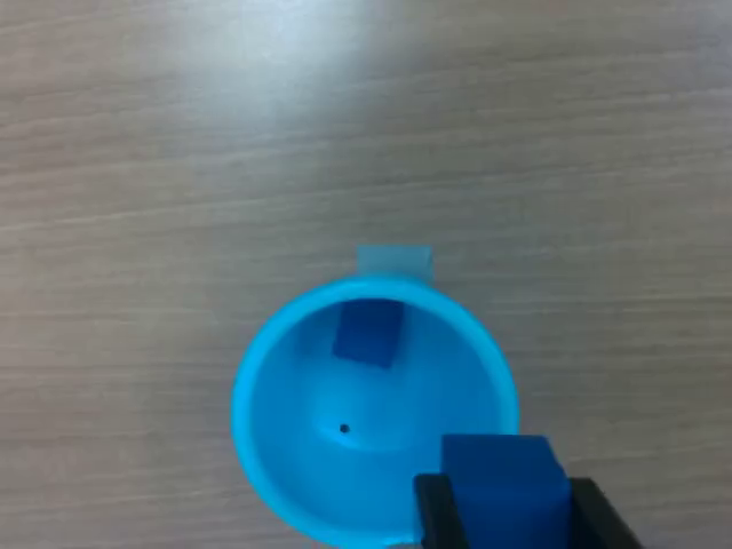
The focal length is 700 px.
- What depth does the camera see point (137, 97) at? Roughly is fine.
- about 302 mm
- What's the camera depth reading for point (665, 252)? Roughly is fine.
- about 302 mm
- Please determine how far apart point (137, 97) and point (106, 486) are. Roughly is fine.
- about 180 mm
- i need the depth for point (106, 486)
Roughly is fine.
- about 332 mm
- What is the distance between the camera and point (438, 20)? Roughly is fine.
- about 291 mm
